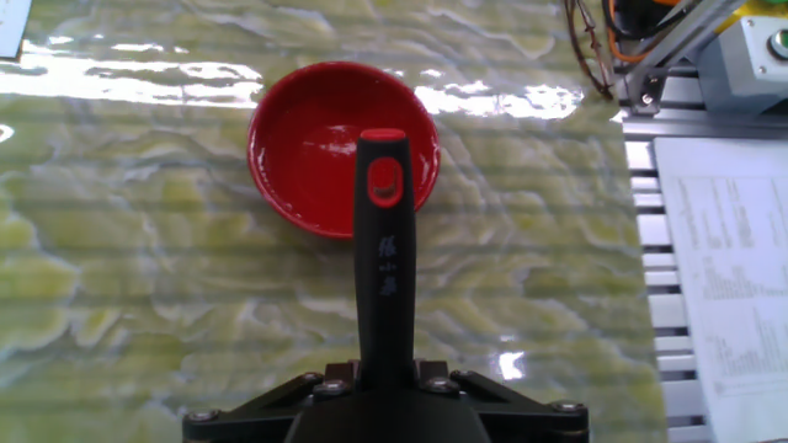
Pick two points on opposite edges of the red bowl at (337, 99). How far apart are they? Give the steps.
Real size: about 16.1 cm
Edge pixels: (255, 183), (425, 110)
Apparent size = sqrt((425 - 255)^2 + (183 - 110)^2) = 185 px
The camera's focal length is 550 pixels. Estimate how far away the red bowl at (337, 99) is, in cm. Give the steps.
Distance = focal length * real size / apparent size = 550 * 16.1 / 185 = 47.9 cm
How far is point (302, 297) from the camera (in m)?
0.477
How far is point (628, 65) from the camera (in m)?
0.602
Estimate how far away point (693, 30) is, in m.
0.512
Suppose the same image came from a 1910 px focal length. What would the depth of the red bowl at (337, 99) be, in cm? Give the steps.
Distance = focal length * real size / apparent size = 1910 * 16.1 / 185 = 166.2 cm
